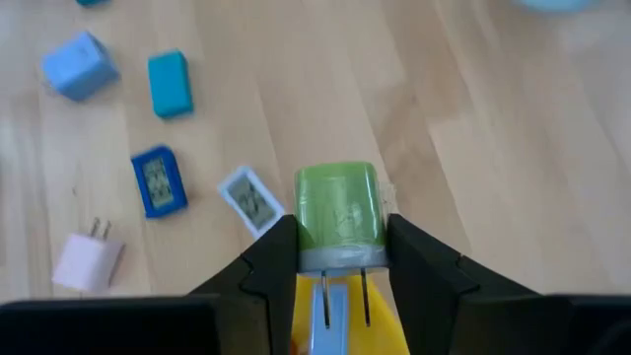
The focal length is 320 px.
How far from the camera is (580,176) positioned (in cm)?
26.7

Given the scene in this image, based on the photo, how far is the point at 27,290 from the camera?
0.992ft

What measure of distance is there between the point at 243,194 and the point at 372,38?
0.195 m

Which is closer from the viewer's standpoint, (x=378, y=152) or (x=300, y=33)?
(x=378, y=152)

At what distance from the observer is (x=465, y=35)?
303 mm

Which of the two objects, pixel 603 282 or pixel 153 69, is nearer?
pixel 603 282

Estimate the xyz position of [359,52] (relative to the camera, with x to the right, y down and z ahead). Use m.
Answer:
(0.044, -0.119, 0.312)

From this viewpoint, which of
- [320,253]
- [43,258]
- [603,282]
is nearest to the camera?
[320,253]

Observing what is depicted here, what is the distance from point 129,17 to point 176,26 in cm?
5.9

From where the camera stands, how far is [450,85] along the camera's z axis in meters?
0.296

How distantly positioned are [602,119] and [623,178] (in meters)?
0.052

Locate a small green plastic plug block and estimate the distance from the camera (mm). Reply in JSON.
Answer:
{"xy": [338, 213], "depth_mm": 97}

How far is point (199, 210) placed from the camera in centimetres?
29.8

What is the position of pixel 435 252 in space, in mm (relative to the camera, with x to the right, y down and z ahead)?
(29, 18, 76)

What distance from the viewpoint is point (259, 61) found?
12.69 inches

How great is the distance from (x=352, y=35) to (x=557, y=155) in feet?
0.704

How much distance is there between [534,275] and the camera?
0.840 ft

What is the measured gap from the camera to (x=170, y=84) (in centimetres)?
31.0
